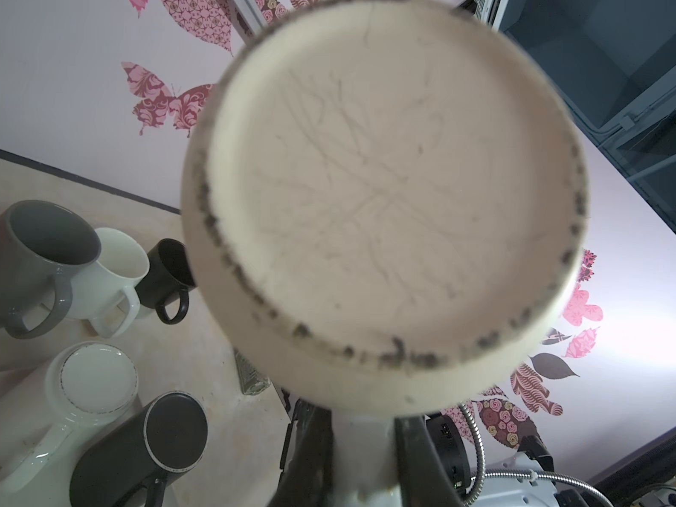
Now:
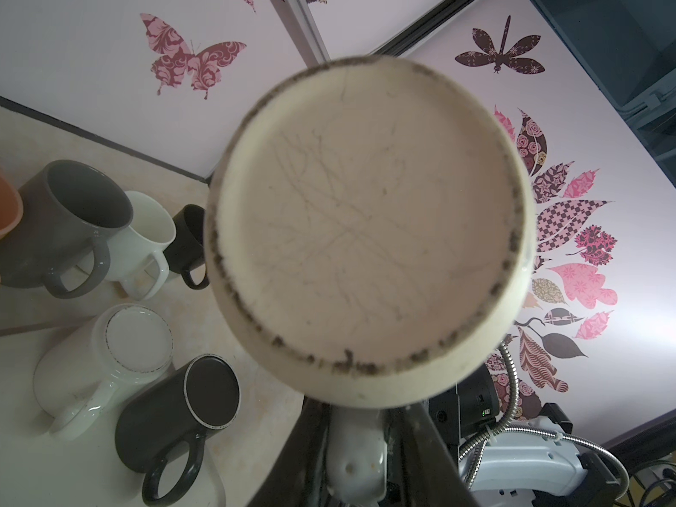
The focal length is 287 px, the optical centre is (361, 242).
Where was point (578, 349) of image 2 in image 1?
[568, 368]
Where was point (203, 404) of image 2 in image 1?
[164, 445]
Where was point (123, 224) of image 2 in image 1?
[90, 260]
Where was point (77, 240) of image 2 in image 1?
[39, 279]
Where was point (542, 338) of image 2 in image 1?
[532, 359]
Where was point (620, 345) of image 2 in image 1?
[610, 362]
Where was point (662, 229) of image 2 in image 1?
[638, 243]
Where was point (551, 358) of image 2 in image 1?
[543, 379]
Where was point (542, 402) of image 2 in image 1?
[537, 427]
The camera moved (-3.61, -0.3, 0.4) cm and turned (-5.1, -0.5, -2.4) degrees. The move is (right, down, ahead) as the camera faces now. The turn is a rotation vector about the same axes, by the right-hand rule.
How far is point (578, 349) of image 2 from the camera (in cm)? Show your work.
In image 1: (568, 368)
Lens distortion: small, but non-square pixels can throw off triangulation
Estimated depth ≈ 65.5 cm
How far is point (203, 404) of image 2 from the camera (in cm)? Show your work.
In image 1: (164, 445)
Lens distortion: small, but non-square pixels can throw off triangulation
Estimated depth ≈ 30.5 cm
